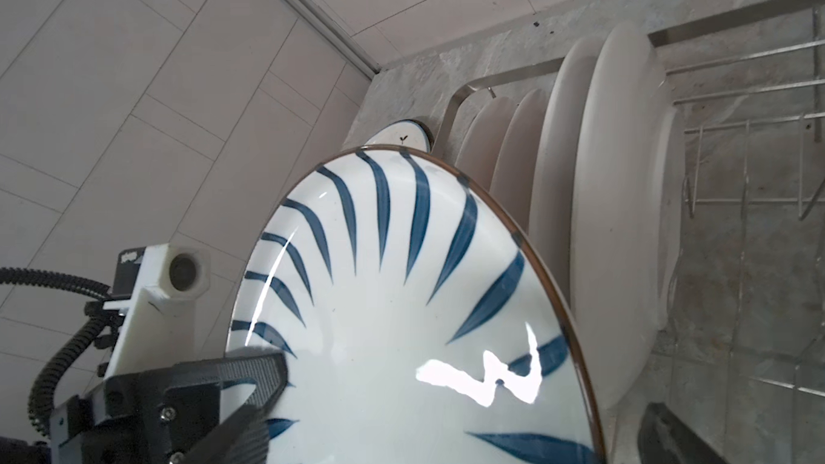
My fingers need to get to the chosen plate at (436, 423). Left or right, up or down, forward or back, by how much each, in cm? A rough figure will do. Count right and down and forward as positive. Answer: (+0, +5, +3)
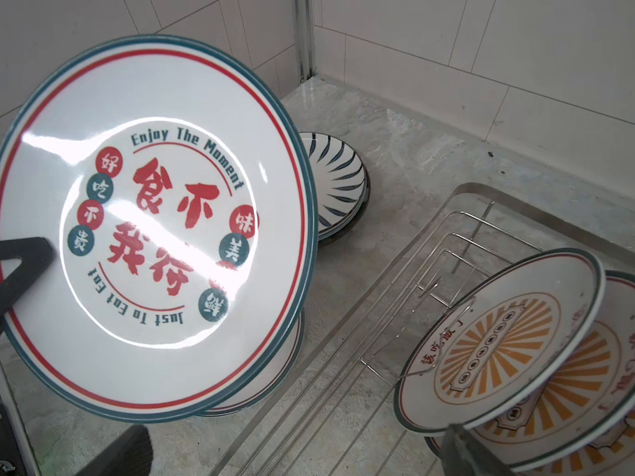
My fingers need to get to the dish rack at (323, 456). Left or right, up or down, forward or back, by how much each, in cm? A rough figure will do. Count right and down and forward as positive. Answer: (+3, +21, +13)
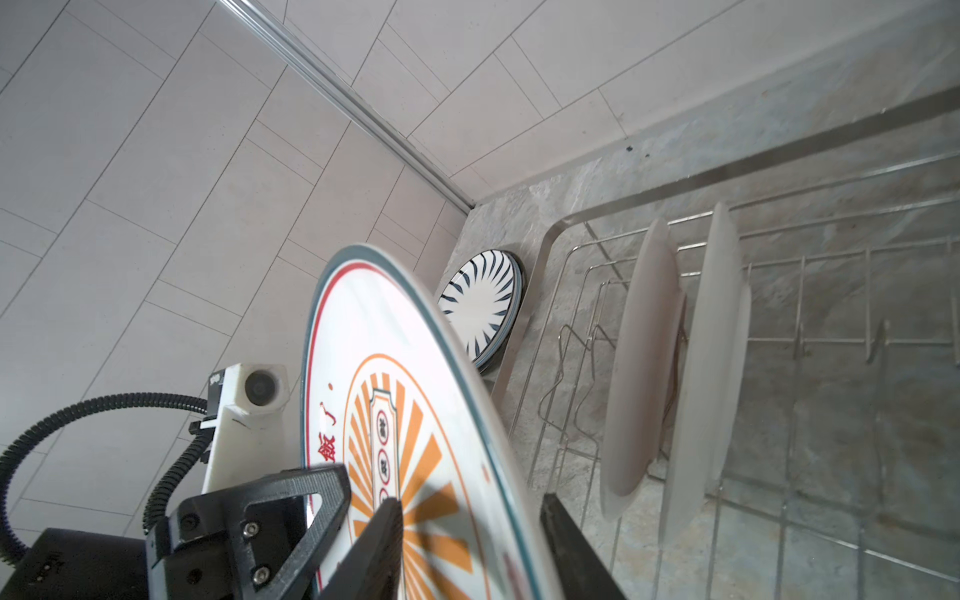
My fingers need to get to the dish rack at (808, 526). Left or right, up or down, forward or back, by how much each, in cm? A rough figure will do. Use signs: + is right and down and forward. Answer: (+21, +11, +7)
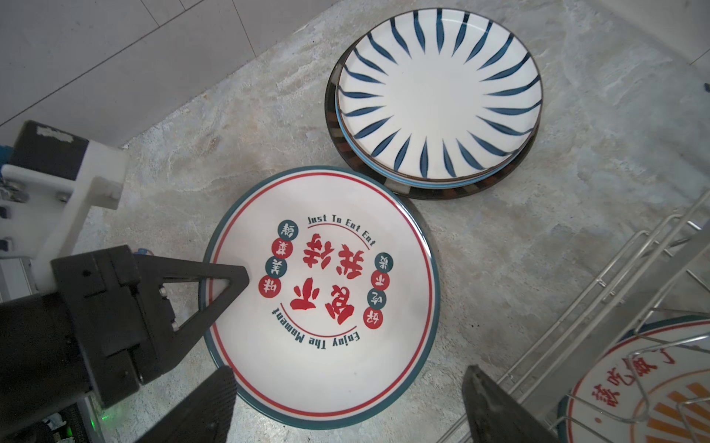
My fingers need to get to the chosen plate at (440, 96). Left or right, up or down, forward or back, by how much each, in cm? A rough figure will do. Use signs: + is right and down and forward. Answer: (+10, -9, +24)
